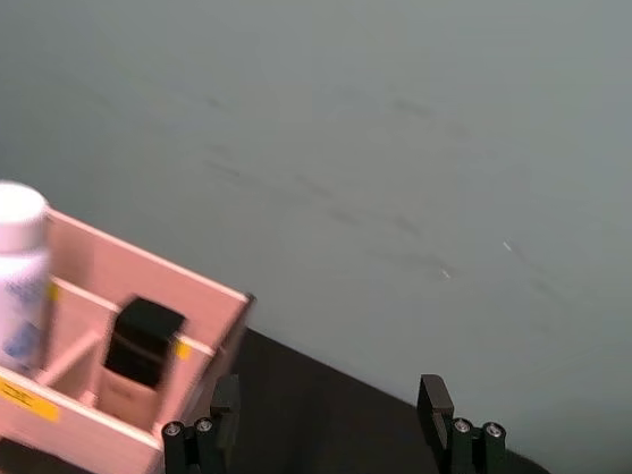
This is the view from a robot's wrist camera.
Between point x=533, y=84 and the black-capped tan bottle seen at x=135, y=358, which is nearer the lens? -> the black-capped tan bottle seen at x=135, y=358
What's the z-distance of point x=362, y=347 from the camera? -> 501 millimeters
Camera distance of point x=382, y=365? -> 504 millimeters
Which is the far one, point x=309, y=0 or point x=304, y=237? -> point x=304, y=237
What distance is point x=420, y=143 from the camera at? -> 410 millimeters
